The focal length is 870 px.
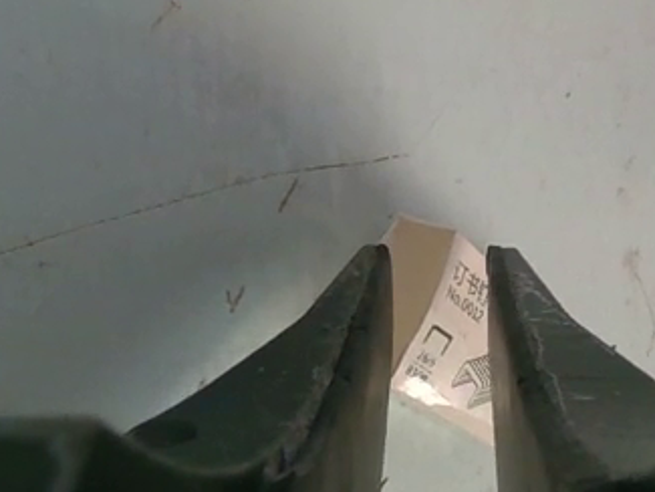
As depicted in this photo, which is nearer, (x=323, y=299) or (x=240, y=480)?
(x=240, y=480)

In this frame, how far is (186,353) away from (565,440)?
3.26 inches

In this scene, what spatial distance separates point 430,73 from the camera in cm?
17.0

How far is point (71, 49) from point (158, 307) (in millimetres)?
40

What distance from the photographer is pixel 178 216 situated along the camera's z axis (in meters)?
0.14

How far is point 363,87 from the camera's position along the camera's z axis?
158mm

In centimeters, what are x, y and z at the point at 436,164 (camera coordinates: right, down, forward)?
(2.2, -1.7, 17.6)

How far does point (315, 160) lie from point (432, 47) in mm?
38

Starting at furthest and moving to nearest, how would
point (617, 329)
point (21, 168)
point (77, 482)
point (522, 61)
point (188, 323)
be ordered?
point (617, 329)
point (522, 61)
point (188, 323)
point (21, 168)
point (77, 482)

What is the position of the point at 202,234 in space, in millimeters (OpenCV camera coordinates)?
(-19, -2, 138)

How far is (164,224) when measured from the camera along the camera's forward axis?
0.436 ft

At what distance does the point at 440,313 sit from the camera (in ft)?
0.50

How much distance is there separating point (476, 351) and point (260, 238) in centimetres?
4.6

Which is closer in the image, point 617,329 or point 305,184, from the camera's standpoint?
point 305,184

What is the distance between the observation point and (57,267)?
12.3cm

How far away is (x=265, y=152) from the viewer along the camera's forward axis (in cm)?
14.4

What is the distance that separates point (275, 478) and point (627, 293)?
0.22 metres

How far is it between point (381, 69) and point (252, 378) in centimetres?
8.5

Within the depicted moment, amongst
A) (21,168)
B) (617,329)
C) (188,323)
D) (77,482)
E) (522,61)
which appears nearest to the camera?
(77,482)

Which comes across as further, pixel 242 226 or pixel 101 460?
pixel 242 226

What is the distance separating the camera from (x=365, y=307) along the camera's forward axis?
0.11 meters

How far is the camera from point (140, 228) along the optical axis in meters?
0.13

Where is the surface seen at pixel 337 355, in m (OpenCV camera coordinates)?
(0.001, 0.012, 0.096)
